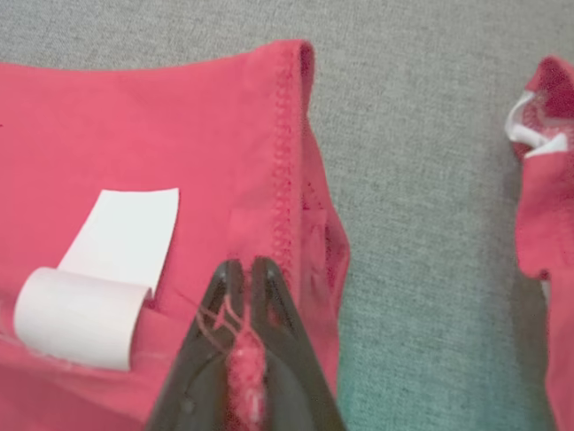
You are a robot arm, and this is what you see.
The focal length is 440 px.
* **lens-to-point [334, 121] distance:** 17.4 centimeters
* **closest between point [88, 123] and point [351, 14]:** point [88, 123]
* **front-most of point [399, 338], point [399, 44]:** point [399, 338]
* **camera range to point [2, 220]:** 13.3 centimeters
